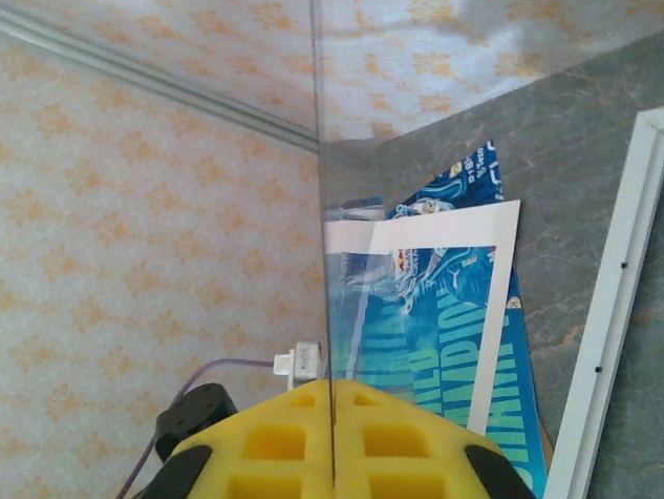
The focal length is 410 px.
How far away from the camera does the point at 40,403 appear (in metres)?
0.642

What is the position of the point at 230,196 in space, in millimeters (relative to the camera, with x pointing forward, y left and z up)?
(761, 188, 97)

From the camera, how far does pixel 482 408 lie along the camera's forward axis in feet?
1.377

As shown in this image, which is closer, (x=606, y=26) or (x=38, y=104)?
(x=606, y=26)

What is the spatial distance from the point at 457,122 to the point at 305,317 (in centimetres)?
46.5

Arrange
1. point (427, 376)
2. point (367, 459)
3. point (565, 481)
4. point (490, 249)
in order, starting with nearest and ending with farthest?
point (367, 459), point (565, 481), point (490, 249), point (427, 376)

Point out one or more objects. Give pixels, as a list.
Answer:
- clear pane [366, 312]

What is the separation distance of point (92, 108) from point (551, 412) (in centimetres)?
75.7

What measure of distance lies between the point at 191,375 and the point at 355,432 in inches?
29.20

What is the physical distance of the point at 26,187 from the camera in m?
0.631

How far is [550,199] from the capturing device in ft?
1.339

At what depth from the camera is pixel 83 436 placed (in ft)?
2.189

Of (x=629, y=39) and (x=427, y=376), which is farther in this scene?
(x=427, y=376)

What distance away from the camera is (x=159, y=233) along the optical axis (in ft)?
2.335

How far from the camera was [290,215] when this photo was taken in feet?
2.653

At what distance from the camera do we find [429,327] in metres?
0.523

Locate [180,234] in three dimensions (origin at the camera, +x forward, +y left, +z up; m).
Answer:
(0.726, 0.267, 0.026)

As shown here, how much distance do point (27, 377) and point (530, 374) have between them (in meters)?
0.708
